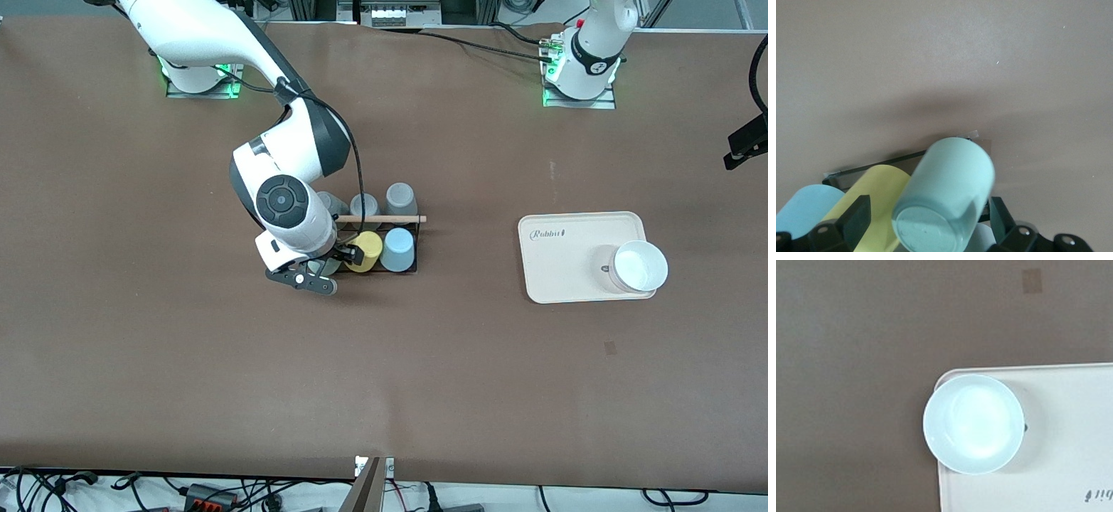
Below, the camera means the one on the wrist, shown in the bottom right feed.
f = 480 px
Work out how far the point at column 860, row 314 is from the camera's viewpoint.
630 millimetres
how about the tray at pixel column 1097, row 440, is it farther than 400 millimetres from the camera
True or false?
true
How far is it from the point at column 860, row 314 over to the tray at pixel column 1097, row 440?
341 millimetres
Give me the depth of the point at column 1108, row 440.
586 millimetres
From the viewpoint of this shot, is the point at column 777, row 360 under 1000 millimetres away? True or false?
true
